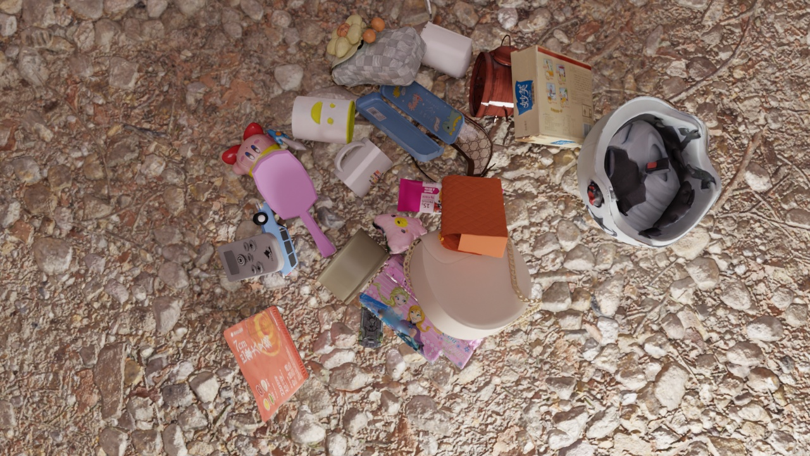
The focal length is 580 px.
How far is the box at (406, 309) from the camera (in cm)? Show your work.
Endpoints: (375, 275), (471, 355)
True size ~ 22.9 cm
Apparent size = sqrt((471 - 375)**2 + (355 - 275)**2) = 125 px
Distance = focal length * true size / apparent size = 580 * 22.9 / 125 = 106.3 cm
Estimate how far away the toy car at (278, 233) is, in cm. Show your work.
Endpoints: (260, 206), (293, 269)
True size ~ 13.5 cm
Apparent size = sqrt((293 - 260)**2 + (269 - 206)**2) = 71 px
Distance = focal length * true size / apparent size = 580 * 13.5 / 71 = 110.3 cm
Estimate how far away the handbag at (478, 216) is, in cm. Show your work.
Endpoints: (473, 176), (473, 253)
True size ~ 13.6 cm
Apparent size = 253 - 176 = 77 px
Distance = focal length * true size / apparent size = 580 * 13.6 / 77 = 102.4 cm
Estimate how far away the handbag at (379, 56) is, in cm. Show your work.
Endpoints: (334, 65), (421, 62)
True size ~ 15.6 cm
Apparent size = sqrt((421 - 334)**2 + (65 - 62)**2) = 87 px
Distance = focal length * true size / apparent size = 580 * 15.6 / 87 = 104.0 cm
